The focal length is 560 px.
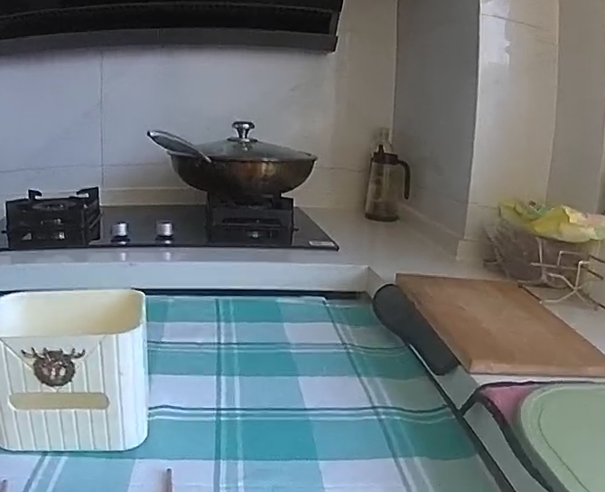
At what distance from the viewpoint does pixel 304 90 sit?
57.62 inches

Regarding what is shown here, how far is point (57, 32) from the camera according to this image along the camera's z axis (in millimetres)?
1208

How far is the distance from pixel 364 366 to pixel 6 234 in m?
0.81

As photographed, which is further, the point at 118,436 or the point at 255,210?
the point at 255,210

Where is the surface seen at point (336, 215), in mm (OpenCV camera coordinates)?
(88, -79, 1436)

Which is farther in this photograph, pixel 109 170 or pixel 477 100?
pixel 109 170

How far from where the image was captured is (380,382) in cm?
67.4

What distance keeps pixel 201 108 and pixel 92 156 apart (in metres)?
0.32

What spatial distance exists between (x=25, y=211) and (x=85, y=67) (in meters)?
0.48

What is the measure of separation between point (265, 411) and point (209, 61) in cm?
107.4

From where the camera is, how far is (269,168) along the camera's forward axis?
1109mm

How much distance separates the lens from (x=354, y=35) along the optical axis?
145.1 cm

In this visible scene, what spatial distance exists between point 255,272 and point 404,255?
31.3 centimetres

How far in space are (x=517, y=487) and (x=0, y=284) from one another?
0.85 m

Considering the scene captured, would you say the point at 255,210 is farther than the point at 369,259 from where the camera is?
Yes

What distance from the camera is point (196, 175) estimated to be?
1119 millimetres

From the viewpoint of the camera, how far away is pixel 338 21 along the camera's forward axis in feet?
4.34

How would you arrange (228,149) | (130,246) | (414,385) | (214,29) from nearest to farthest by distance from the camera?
(414,385) < (130,246) < (228,149) < (214,29)

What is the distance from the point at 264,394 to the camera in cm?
62.0

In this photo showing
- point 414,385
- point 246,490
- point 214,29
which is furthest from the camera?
point 214,29

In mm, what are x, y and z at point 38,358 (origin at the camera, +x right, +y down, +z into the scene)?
(-231, 94, 440)

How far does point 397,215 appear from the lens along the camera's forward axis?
144.3cm

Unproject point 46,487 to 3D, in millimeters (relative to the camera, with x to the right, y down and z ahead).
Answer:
(-224, 207, 416)
